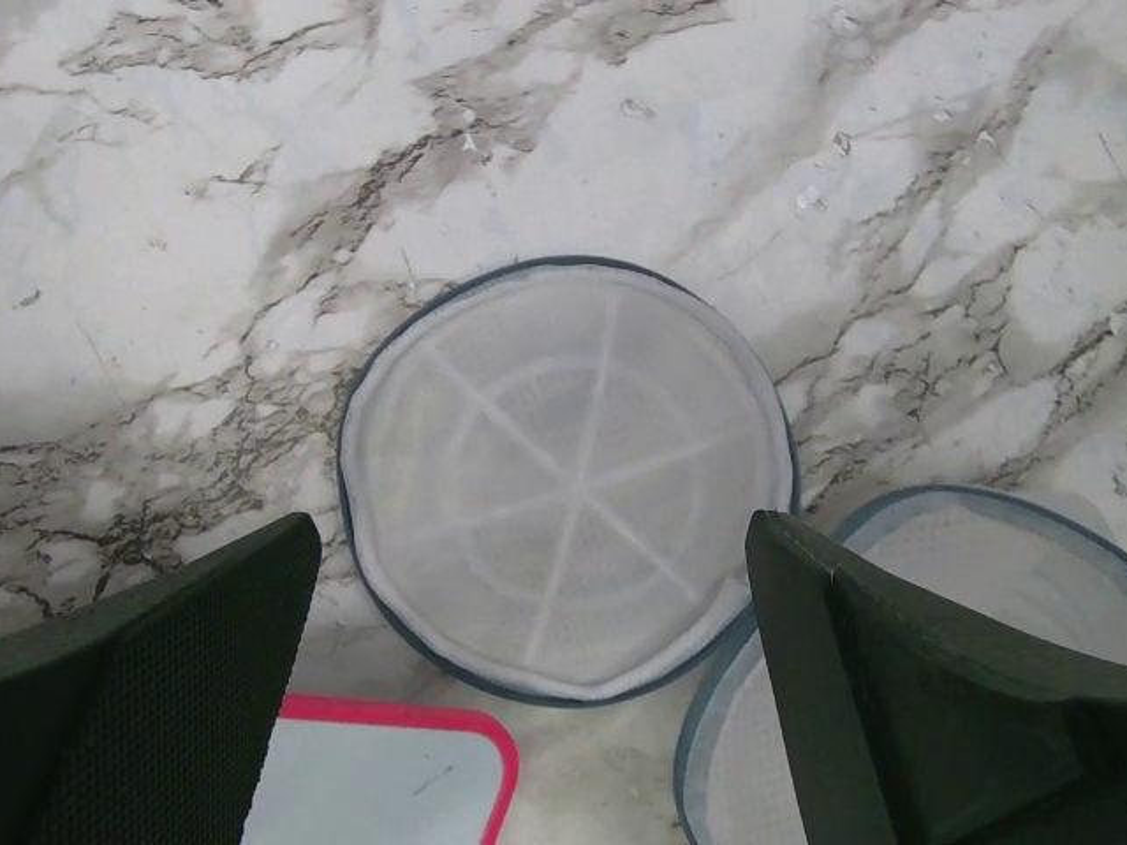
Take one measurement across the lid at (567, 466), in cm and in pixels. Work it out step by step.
Physical size ≈ 16.4 cm
Edge pixels: (433, 660), (690, 292)
Apparent size = sqrt((690 - 433)^2 + (660 - 292)^2) = 449 px
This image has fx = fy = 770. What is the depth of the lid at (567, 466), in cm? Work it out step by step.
Distance = focal length * physical size / apparent size = 770 * 16.4 / 449 = 28.1 cm
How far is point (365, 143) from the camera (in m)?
0.265
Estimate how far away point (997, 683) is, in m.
0.066
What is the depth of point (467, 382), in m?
0.274
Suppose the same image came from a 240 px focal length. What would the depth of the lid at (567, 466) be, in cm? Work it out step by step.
Distance = focal length * physical size / apparent size = 240 * 16.4 / 449 = 8.8 cm
